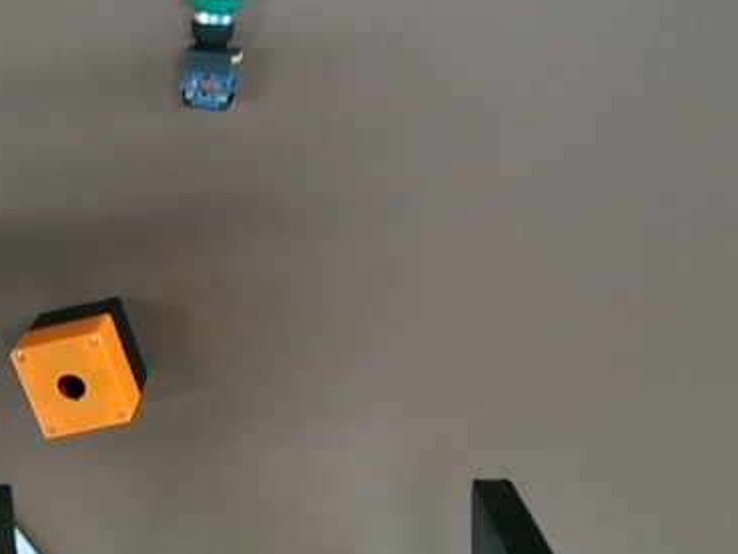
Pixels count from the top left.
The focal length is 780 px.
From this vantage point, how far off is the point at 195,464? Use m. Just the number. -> 0.68
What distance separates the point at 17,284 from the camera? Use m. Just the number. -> 0.60
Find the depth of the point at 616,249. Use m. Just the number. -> 0.62
